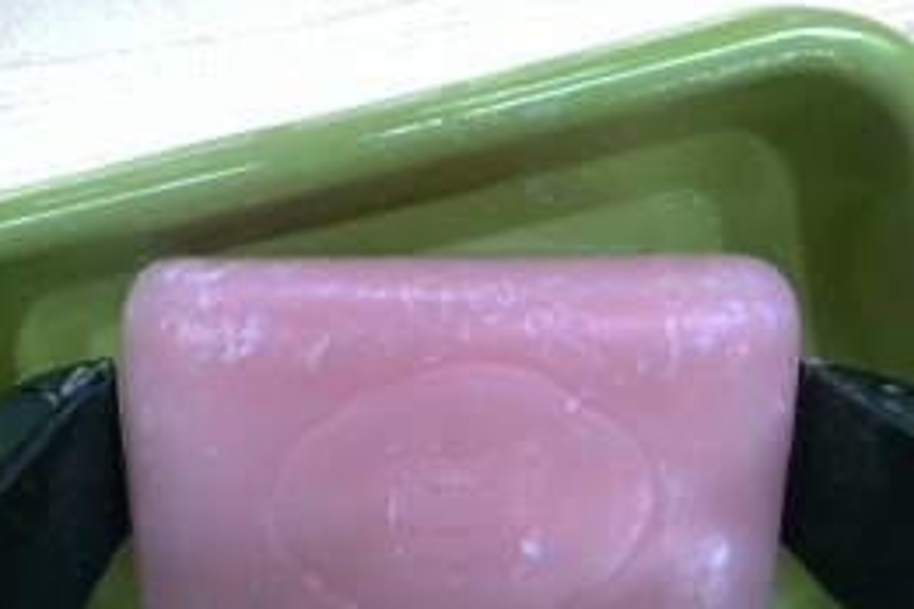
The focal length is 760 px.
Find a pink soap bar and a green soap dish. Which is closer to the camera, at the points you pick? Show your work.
Pink soap bar: pixel (457, 446), depth ~ 7.5 cm
Green soap dish: pixel (754, 131), depth ~ 10.0 cm
Depths: 7.5 < 10.0
Answer: pink soap bar
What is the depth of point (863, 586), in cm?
7.7
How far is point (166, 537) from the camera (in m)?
0.078
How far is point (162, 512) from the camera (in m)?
0.077
